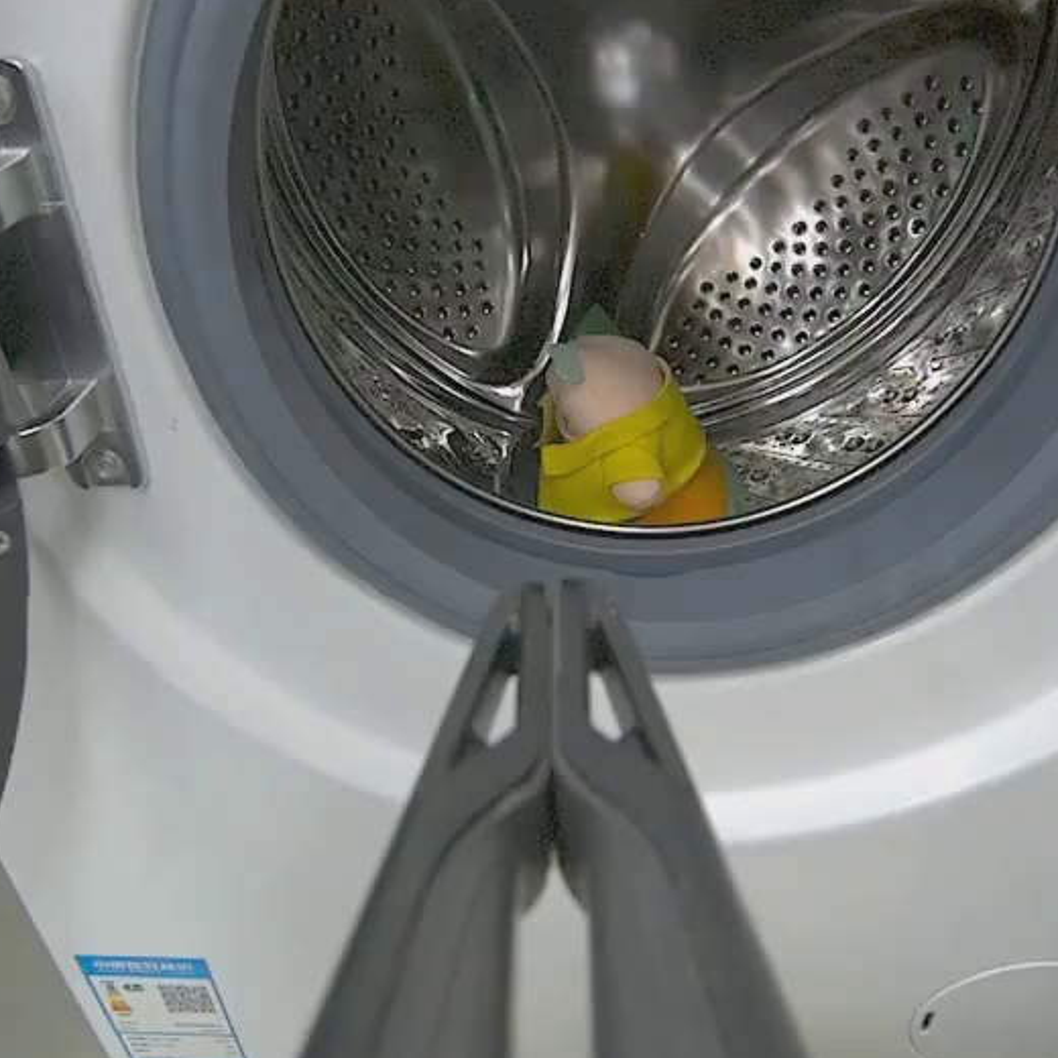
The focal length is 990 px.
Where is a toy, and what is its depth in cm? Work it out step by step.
Position in the image: (627, 454)
Edge pixels: (543, 412), (696, 419)
Apparent size = √((696 − 543)² + (419 − 412)²) = 153 px
True size ≈ 8.4 cm
Depth = focal length × true size / apparent size = 990 × 8.4 / 153 = 54.4 cm
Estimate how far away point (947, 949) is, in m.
0.479
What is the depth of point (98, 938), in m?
0.494
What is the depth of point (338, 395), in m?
0.409
